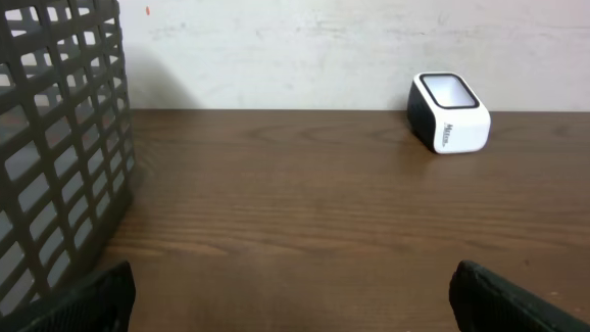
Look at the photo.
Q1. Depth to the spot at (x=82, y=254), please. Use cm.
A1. 27.0

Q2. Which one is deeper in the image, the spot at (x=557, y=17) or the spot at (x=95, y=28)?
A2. spot at (x=557, y=17)

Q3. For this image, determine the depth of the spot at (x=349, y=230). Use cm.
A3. 35.5

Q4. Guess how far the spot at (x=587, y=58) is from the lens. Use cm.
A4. 59.8

